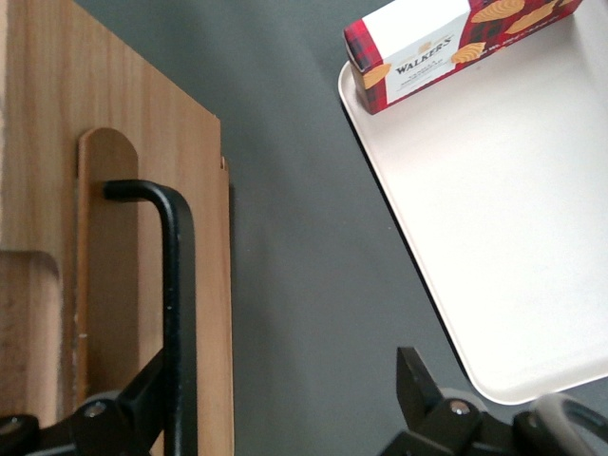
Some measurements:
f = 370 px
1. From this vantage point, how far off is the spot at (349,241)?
Somewhere near 39.0 cm.
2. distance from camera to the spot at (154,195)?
Somewhere near 13.9 cm.
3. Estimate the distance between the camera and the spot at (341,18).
I'd say 40.1 cm.
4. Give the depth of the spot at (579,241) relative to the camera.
It's about 34.2 cm away.
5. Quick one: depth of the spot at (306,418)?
Roughly 39.3 cm.
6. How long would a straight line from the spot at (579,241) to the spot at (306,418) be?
Roughly 32.7 cm in a straight line.
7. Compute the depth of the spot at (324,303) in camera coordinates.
Somewhere near 39.3 cm.
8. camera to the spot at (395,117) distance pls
I'd estimate 38.2 cm.
